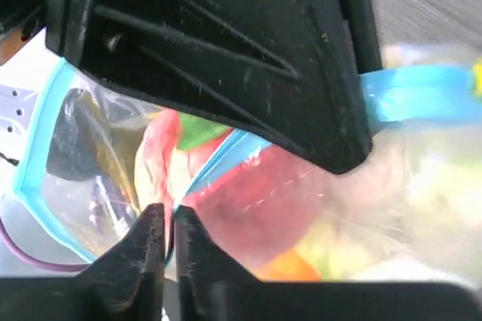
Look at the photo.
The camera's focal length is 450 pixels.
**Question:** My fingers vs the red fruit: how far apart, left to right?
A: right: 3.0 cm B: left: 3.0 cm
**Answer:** A: right: 3.0 cm

